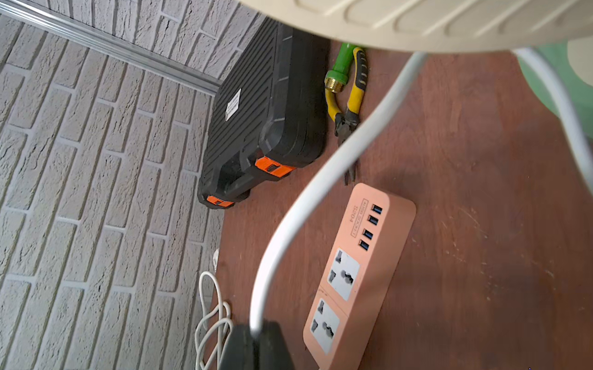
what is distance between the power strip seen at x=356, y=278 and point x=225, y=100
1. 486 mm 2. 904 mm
1
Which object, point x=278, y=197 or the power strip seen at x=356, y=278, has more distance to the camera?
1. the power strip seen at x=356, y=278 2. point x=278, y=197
2
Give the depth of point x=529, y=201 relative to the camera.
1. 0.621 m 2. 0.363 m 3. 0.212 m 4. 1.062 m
3
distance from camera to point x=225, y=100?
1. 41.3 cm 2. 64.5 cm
2
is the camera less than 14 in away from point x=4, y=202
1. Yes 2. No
2
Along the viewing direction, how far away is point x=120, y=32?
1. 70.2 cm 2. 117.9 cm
1
